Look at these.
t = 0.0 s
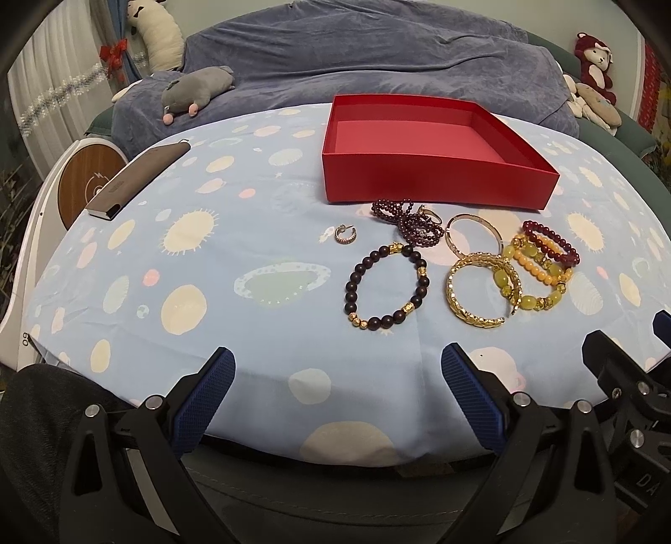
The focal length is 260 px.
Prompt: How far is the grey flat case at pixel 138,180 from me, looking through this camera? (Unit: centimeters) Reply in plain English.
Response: Its depth is about 32.1 cm.

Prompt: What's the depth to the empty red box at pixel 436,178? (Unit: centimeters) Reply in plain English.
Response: Its depth is about 20.3 cm.

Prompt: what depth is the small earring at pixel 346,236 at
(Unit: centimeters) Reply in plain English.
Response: Looks like 20.7 cm.

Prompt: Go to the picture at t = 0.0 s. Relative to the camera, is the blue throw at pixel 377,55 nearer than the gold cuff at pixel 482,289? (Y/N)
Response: N.

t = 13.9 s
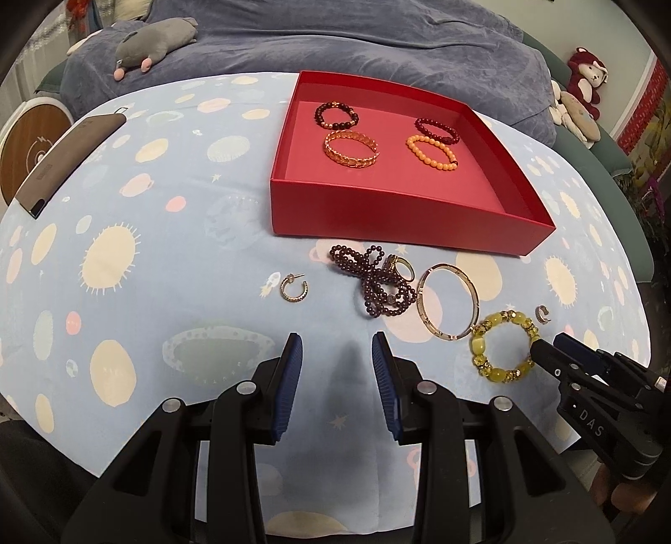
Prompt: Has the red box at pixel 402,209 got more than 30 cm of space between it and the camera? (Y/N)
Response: N.

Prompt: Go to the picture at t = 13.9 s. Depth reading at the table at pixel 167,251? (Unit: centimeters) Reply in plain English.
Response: It's about 16.3 cm away.

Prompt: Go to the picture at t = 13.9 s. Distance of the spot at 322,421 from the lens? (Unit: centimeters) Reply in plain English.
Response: 12.7 cm.

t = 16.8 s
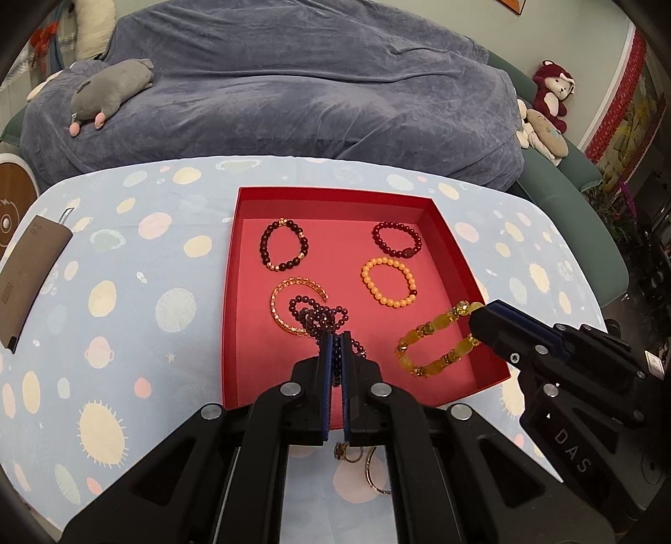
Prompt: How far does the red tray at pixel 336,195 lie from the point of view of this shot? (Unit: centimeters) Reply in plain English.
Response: Somewhere near 29.2 cm.

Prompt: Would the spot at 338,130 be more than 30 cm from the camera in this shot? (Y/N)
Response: Y.

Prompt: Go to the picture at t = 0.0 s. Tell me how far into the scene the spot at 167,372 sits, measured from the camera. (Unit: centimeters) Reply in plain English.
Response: I'd say 14.5 cm.

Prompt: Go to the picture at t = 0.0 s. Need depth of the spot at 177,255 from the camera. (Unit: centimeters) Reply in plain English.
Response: 21.5 cm from the camera.

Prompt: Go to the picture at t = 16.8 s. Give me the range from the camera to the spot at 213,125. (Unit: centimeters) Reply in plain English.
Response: Its depth is about 62.8 cm.

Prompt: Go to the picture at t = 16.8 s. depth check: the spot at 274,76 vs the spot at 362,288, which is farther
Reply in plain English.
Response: The spot at 274,76 is the more distant one.

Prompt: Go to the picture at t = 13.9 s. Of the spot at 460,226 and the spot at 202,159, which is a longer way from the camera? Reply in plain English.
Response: It's the spot at 202,159.

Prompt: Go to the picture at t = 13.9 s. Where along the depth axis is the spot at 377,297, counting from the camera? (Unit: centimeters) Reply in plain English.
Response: Approximately 16.4 cm.

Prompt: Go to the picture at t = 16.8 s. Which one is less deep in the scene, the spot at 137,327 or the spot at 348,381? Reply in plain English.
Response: The spot at 348,381.

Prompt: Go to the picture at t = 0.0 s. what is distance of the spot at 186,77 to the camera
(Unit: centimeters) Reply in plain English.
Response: It's about 74.8 cm away.

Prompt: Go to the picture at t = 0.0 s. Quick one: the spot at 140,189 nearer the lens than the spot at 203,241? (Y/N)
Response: N.

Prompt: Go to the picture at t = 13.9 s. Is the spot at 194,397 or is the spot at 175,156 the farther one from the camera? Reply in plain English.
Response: The spot at 175,156 sits farther back.

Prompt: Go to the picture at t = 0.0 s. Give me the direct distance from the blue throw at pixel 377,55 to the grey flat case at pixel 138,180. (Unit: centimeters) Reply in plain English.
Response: 121.5 cm or so.

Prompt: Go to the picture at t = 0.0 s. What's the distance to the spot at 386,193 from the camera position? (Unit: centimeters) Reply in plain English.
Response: It's roughly 22.0 cm from the lens.

